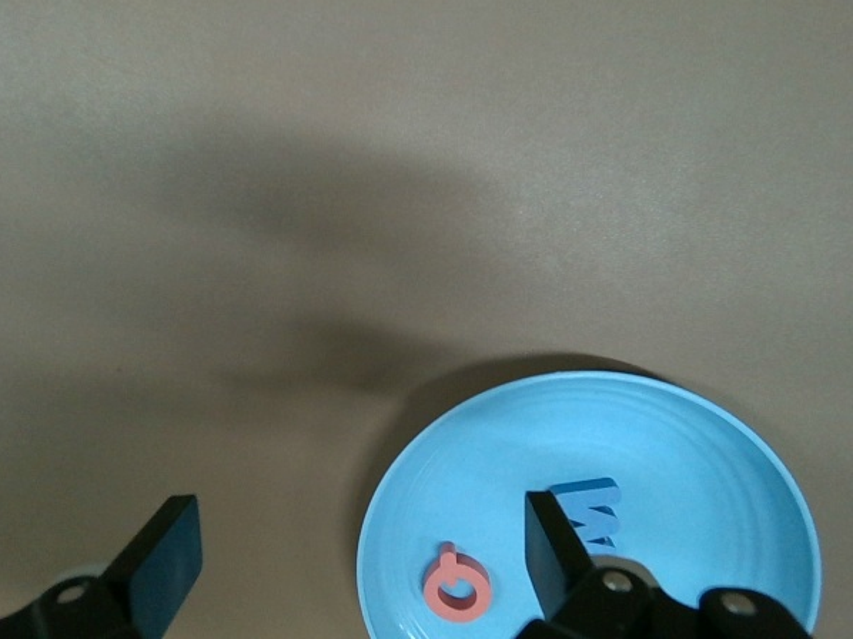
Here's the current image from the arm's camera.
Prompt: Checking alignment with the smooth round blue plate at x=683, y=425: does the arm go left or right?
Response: Hmm, right.

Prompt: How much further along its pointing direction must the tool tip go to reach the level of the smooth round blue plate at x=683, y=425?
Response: 7.3 cm or so.

